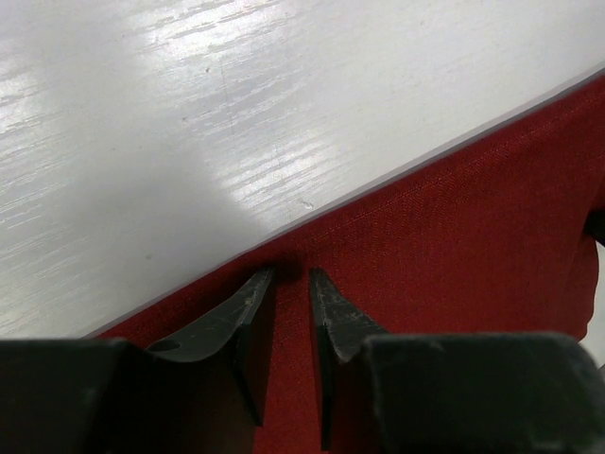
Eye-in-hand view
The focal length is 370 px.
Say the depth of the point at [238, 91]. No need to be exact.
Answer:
12 centimeters
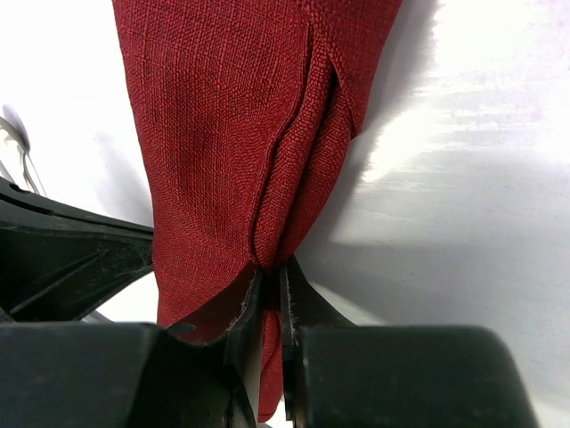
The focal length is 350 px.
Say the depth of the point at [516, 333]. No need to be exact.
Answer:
10 centimeters
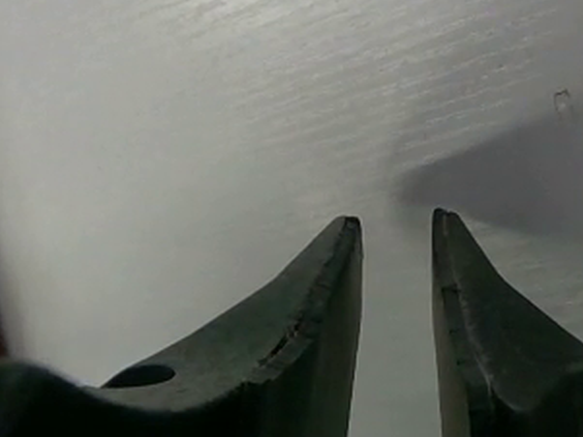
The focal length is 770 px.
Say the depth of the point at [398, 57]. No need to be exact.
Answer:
15 centimeters
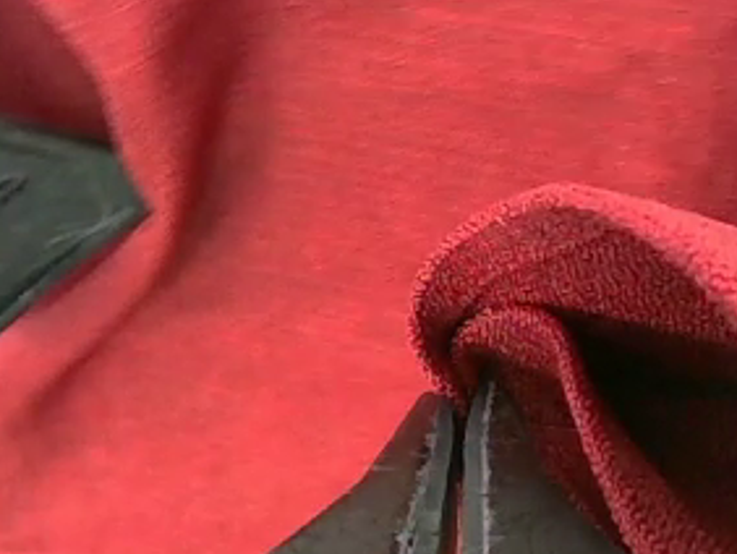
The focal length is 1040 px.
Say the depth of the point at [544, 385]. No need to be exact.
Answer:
14 centimeters
